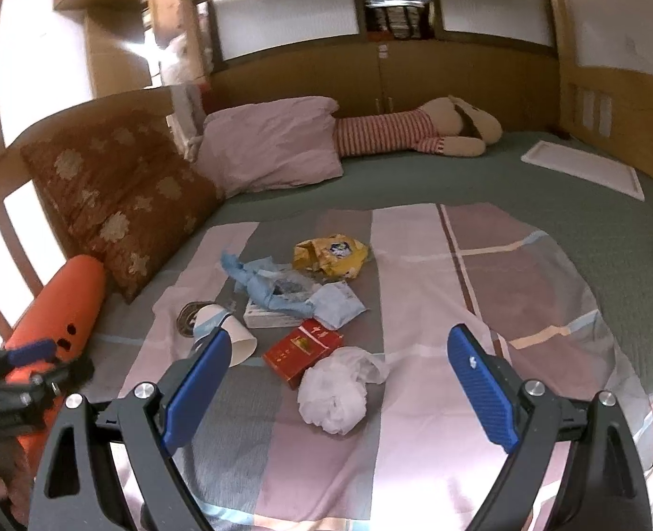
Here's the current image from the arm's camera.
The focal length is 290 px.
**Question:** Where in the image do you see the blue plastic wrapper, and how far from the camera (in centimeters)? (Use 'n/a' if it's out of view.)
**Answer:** [275, 286], 42.1 cm

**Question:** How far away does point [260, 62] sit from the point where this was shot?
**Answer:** 113.6 cm.

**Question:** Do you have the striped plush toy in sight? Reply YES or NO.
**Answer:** YES.

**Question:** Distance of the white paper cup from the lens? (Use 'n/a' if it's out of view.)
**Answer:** 36.5 cm.

